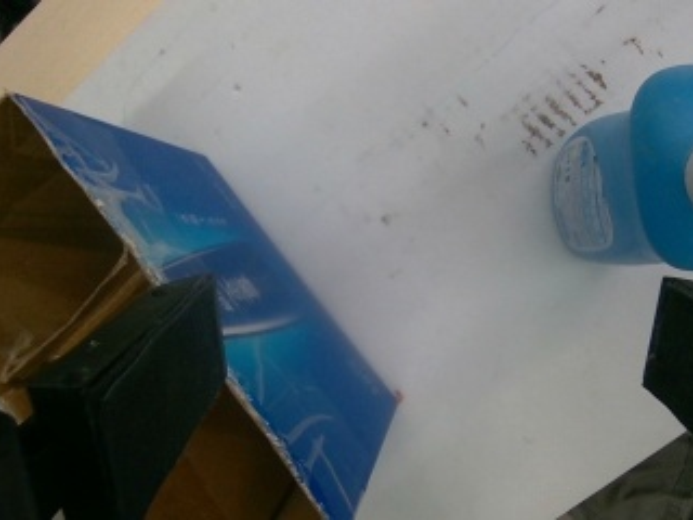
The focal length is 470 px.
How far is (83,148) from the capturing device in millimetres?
231

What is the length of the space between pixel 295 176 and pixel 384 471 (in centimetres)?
23.9

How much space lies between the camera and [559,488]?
13.32 inches

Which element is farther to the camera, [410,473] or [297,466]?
[410,473]

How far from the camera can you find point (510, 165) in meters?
0.333

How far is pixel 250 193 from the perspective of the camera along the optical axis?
37.4cm

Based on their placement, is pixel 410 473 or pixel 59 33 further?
pixel 59 33

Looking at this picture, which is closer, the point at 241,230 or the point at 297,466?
the point at 297,466

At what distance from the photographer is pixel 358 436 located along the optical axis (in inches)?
10.40

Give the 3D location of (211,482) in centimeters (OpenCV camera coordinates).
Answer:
(-8.2, 13.5, 29.2)

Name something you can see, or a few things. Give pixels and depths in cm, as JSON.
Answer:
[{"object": "box", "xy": [191, 215], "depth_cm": 28.0}, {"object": "blue bottle", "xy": [661, 180], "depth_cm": 16.6}]

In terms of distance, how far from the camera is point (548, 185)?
32.8cm

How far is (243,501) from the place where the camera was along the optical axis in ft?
0.985

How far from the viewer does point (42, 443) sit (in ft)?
0.202

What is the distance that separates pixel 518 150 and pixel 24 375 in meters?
0.326

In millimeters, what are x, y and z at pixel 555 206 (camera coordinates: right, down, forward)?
(145, -37, 314)

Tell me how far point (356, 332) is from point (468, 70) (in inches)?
8.35

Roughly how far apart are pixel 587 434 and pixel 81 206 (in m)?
0.395
